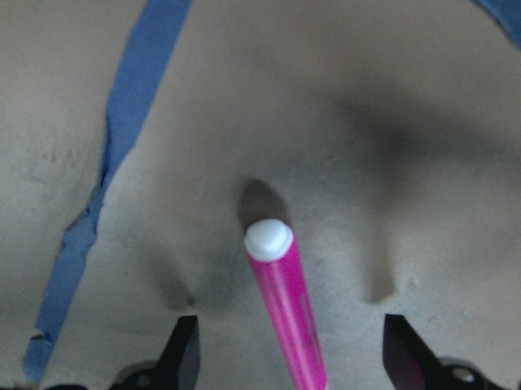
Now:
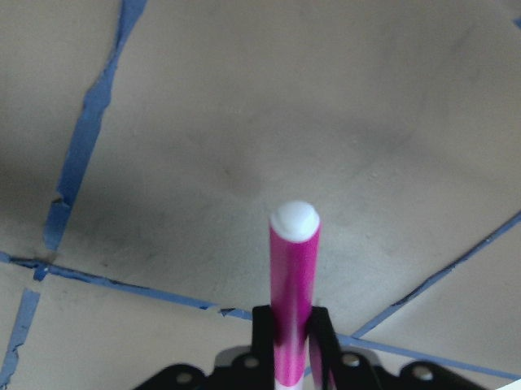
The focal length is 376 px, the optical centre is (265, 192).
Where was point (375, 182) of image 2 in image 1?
[438, 321]
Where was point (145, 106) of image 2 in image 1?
[141, 245]
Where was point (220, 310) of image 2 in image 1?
out of view
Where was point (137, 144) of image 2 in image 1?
[133, 283]
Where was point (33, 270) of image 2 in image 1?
out of view
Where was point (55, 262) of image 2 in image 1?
out of view
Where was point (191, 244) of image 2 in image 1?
[201, 379]
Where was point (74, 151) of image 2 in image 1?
[54, 290]
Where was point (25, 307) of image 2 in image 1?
out of view
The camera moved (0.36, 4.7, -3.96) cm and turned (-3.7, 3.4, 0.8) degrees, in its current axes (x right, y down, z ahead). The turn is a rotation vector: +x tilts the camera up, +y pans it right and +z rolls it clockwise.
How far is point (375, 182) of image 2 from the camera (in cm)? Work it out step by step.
In image 1: (438, 321)
Lens distortion: small
Corrected for the turn = (438, 321) rotated by (3.7, -3.4, -0.8) degrees = (410, 289)
Parallax in y = 289 - 182 = 107 px
Pixels from centre = 289 - 192 = 97 px
Depth = (focal length · move down - pixels from centre · move ahead) / parallax = (376 · 4.7 - 97 · (-3.96)) / 107 = (1767.2 - (-384.12)) / 107 = 2151.32 / 107 = 20.1 cm
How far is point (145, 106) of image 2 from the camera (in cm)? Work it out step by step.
In image 1: (141, 245)
Lens distortion: small
Corrected for the turn = (141, 245) rotated by (3.7, -3.4, -0.8) degrees = (117, 223)
Parallax in y = 223 - 106 = 117 px
Pixels from centre = 223 - 192 = 31 px
Depth = (focal length · move down - pixels from centre · move ahead) / parallax = (376 · 4.7 - 31 · (-3.96)) / 117 = (1767.2 - (-122.76)) / 117 = 1889.96 / 117 = 16.2 cm
